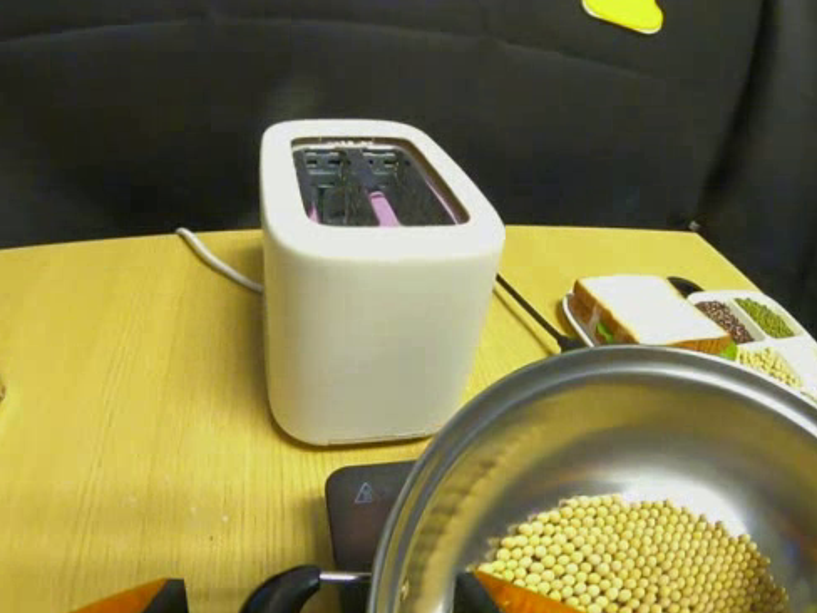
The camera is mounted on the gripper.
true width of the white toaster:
115 millimeters
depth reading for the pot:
232 millimeters
